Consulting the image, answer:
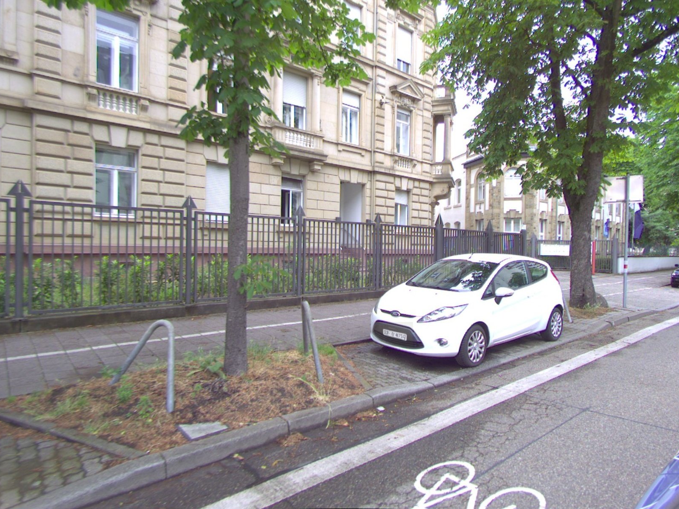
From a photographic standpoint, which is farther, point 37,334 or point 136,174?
point 136,174

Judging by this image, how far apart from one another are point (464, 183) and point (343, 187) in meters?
17.7

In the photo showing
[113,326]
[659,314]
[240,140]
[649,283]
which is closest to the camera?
[240,140]

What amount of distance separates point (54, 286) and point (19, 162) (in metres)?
6.10

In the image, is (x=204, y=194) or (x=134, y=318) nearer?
(x=134, y=318)

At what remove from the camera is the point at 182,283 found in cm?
804

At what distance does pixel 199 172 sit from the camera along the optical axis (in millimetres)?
14160

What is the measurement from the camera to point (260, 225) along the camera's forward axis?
1565 cm

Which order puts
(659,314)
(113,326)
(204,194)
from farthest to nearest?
(204,194)
(659,314)
(113,326)

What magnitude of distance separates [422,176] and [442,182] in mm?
1396

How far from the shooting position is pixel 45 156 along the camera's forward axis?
1134 cm

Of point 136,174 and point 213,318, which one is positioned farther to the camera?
point 136,174

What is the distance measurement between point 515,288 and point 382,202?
44.2 ft

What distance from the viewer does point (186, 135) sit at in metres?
4.66

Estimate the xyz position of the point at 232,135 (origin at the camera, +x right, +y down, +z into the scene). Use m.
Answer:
(-1.06, -1.14, 4.22)

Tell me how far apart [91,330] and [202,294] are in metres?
3.87

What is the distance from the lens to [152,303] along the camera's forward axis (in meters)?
7.72

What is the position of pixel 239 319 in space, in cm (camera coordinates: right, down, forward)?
(-184, 115, 781)

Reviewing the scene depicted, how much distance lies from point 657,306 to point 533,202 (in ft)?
62.9

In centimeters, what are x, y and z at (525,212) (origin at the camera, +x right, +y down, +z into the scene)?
(1315, -285, 2938)

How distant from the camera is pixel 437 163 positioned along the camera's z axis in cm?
2167

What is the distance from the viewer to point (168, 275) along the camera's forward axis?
828 centimetres

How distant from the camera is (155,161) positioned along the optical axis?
42.9ft
